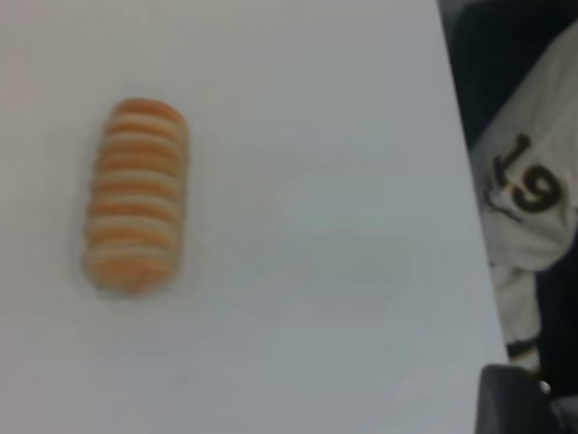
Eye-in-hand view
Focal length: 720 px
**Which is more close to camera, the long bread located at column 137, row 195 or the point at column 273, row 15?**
the long bread located at column 137, row 195

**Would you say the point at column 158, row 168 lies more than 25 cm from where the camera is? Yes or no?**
yes

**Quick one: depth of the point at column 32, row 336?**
Approximately 45.6 cm.

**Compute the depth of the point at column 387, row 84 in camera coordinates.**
The camera is 62.3 cm from the point at column 387, row 84.

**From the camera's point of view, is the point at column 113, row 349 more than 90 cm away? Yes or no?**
no

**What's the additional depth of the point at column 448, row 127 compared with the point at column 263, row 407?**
By about 14.8 cm.

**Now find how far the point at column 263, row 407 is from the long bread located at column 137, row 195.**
Straight line: 16.1 cm.

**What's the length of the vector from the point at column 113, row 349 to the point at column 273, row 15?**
Around 32.6 cm.

